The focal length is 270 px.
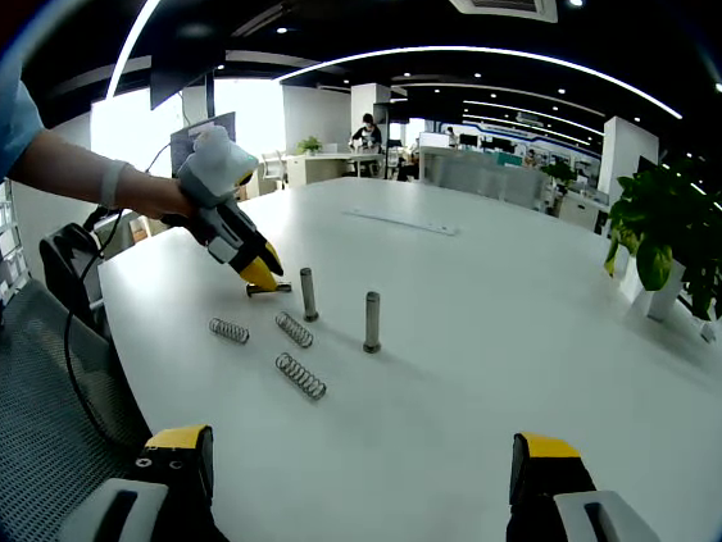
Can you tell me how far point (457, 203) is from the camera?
2.775 ft

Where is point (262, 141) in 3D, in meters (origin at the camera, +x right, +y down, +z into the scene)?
(-1.712, -2.353, 4.231)

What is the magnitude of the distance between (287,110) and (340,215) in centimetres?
488.7

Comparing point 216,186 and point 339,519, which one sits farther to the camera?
point 216,186

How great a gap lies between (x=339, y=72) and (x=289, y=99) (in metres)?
1.14

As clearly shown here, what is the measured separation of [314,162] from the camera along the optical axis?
3.69 m

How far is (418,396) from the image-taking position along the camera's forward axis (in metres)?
0.20

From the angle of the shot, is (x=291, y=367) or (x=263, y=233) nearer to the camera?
(x=291, y=367)

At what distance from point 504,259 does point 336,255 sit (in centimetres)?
30.0

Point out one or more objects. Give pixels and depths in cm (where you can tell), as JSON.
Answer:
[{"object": "upright pins", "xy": [310, 295], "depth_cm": 27.5}, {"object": "chair seat", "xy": [36, 402]}]

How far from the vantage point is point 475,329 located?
10.73 inches

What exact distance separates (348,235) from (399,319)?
0.28m

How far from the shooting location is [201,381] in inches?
7.95

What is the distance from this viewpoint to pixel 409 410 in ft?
0.61

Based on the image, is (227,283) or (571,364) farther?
(227,283)

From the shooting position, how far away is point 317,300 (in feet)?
1.06

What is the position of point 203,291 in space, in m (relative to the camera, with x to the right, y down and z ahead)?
(-0.227, 0.024, 0.345)

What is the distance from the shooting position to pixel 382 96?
4.58 metres
